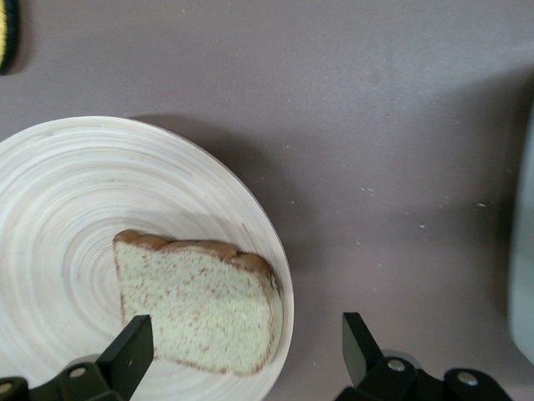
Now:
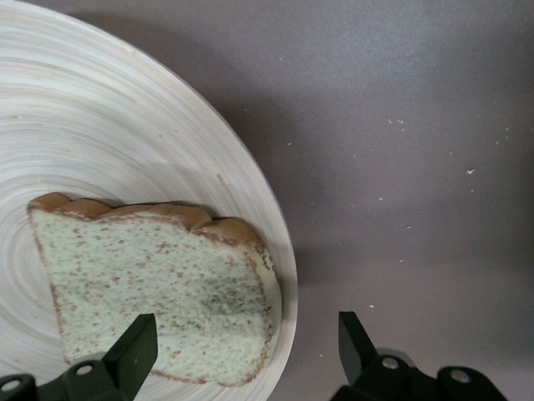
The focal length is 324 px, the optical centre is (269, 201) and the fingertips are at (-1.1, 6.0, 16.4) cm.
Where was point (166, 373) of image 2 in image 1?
[197, 365]
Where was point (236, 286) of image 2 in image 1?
[251, 300]
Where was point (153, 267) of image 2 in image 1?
[194, 285]
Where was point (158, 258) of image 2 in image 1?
[199, 279]
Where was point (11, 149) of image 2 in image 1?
[105, 200]
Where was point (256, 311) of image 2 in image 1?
[264, 318]
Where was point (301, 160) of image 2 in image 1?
[300, 214]
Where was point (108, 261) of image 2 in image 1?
[164, 280]
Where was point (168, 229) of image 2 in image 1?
[207, 259]
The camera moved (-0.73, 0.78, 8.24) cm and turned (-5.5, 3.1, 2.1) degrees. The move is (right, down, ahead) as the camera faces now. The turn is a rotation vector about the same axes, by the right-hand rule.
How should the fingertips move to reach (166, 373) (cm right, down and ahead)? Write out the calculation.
Same point in image 1: (197, 365)
Lens distortion: small
Corrected for the turn = (197, 365) rotated by (5.5, -3.1, -2.1) degrees = (187, 332)
Shift in y = 332 − 373 = -41 px
Pixels from centre = 332 − 201 = 131 px
Depth = (focal length × move down − pixels from centre × move ahead) ÷ shift = (324 × 0.78 − 131 × 8.24) ÷ (-41) = (252.72 − 1079.44) ÷ (-41) = -826.72 ÷ (-41) = 20.2 cm
Right of the camera = (x − centre x) × depth ÷ focal length = (166 − 269) × 20.2 ÷ 324 = -6.4 cm
Down from the camera = (y − centre y) × depth ÷ focal length = (373 − 201) × 20.2 ÷ 324 = 10.7 cm
From the fingertips = (right, down, depth) − fingertips = (-6.4, 10.7, 20.2) − (-1.1, 6.0, 16.4) = (-5.3, 4.7, 3.8) cm
If I closed now, would that point be between the fingertips? no
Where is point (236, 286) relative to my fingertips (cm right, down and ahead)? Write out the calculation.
Same point in image 1: (251, 300)
Lens distortion: small
Corrected for the turn = (251, 300) rotated by (5.5, -3.1, -2.1) degrees = (237, 268)
Shift in y = 268 − 286 = -18 px
Pixels from centre = 268 − 201 = 67 px
Depth = (focal length × move down − pixels from centre × move ahead) ÷ shift = (324 × 0.78 − 67 × 8.24) ÷ (-18) = (252.72 − 552.08) ÷ (-18) = -299.36 ÷ (-18) = 16.6 cm
Right of the camera = (x − centre x) × depth ÷ focal length = (236 − 269) × 16.6 ÷ 324 = -1.7 cm
Down from the camera = (y − centre y) × depth ÷ focal length = (286 − 201) × 16.6 ÷ 324 = 4.4 cm
From the fingertips = (right, down, depth) − fingertips = (-1.7, 4.4, 16.6) − (-1.1, 6.0, 16.4) = (-0.6, -1.6, 0.2) cm
If I closed now, would that point be between the fingertips? maybe
